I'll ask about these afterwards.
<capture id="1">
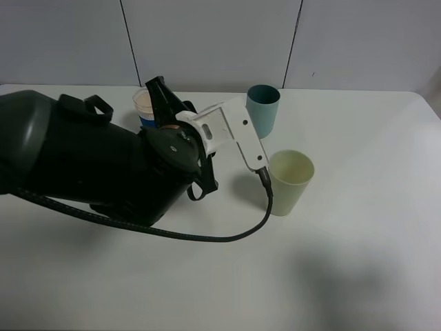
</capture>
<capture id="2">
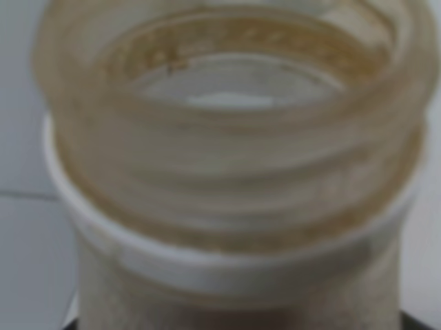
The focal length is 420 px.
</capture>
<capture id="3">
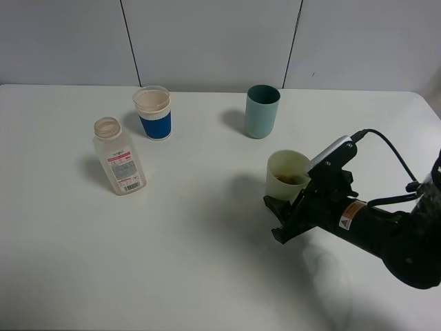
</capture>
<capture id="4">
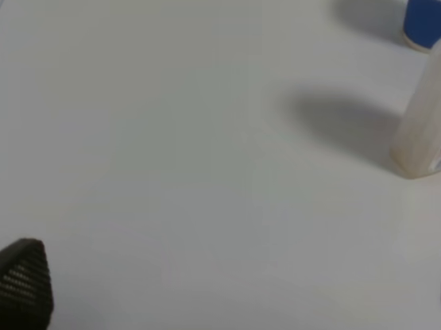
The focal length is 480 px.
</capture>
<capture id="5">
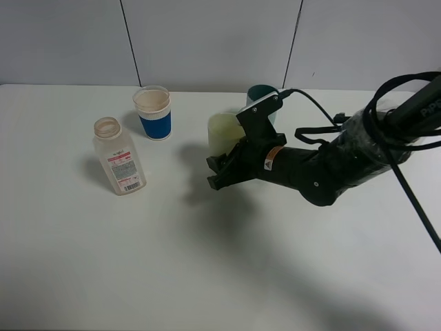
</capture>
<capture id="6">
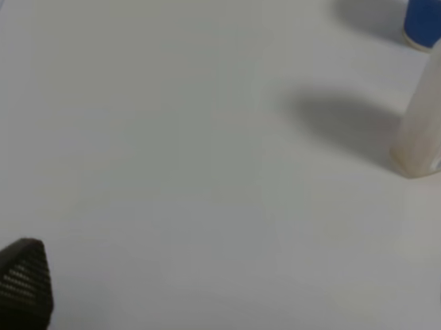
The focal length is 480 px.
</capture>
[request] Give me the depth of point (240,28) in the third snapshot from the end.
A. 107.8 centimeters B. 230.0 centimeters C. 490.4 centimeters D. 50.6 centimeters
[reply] D
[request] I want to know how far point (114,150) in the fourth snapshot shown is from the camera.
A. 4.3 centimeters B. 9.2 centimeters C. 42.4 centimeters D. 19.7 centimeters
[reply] C
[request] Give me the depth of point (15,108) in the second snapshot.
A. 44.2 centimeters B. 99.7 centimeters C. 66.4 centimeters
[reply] A
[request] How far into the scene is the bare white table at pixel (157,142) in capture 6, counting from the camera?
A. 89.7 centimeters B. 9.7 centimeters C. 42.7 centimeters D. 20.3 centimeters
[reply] C
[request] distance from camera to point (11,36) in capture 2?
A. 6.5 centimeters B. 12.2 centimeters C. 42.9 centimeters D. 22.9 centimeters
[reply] C
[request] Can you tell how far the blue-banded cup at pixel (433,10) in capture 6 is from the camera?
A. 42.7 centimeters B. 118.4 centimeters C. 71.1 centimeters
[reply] A
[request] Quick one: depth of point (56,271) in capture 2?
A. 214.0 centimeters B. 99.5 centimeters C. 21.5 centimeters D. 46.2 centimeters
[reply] D
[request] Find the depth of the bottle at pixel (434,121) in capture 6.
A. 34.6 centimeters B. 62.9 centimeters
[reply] A
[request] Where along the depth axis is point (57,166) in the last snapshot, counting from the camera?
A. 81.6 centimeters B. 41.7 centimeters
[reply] B
